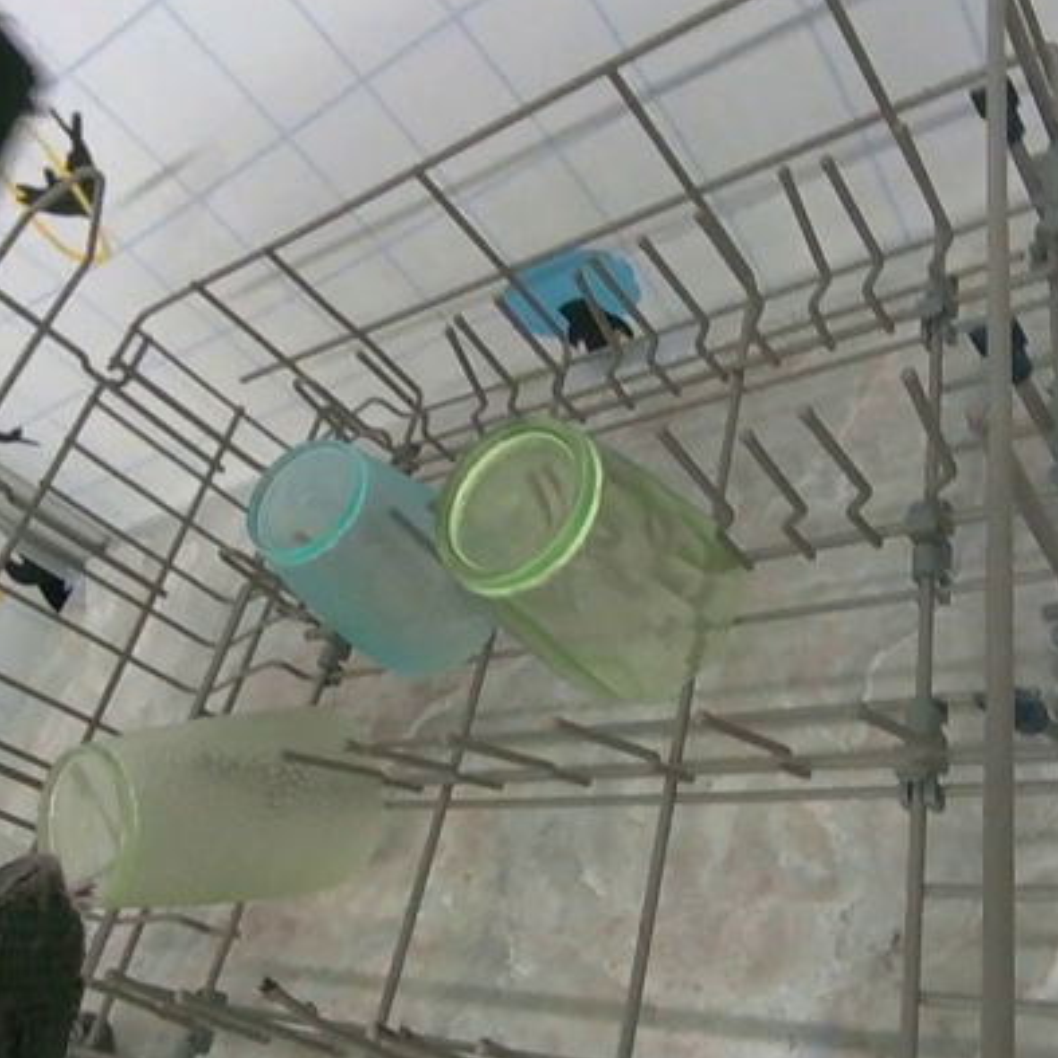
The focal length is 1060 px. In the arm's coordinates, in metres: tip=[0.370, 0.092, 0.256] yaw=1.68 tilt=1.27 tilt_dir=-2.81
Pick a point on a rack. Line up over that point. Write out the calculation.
Rack: pixel (734, 922)
Going straight down, the gripper lands: below the image
Offset right in the image ≈ -0.108 m
Offset up in the image ≈ 0.107 m
Image right, in the arm's axes = (cos(yaw), sin(yaw)) = (cos(1.68), sin(1.68)) = (-0.109, 0.994)
Image up, in the arm's axes = (-sin(yaw), cos(yaw)) = (-0.994, -0.109)
Move = offset right × image right + offset up × image up = -0.108 × (-0.109, 0.994) + 0.107 × (-0.994, -0.109) = (-0.095, -0.119) m
Goal = tip + move = (0.370, 0.092) + (-0.095, -0.119) = (0.275, -0.027) m
Distance to move = √((-0.095)² + (-0.119)²) = 0.152 m
Lined up before moving (within 0.02 m)? 0.152 ≥ 0.02, so no
